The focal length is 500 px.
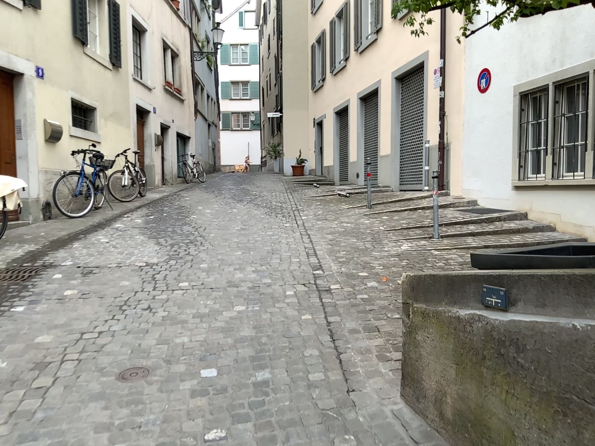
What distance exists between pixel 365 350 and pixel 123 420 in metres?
1.39

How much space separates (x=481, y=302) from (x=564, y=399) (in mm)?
414

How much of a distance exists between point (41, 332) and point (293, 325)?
1.68 m

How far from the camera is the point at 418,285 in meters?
2.28

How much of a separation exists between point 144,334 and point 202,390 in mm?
884

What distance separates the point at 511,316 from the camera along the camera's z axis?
167cm

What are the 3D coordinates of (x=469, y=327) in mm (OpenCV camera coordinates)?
(696, 411, 1948)

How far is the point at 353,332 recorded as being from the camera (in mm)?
3215

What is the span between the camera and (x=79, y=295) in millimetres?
4055

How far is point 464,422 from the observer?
6.45ft

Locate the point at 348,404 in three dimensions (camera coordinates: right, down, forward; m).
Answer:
(0.27, 0.87, 2.37)

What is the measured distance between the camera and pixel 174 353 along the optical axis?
2.97 m

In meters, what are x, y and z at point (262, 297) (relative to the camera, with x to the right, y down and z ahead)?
(-0.24, 0.59, 3.95)

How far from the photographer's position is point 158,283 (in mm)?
4363

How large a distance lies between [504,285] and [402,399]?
0.87 m

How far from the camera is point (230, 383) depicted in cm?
260

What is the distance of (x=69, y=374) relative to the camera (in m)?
2.74
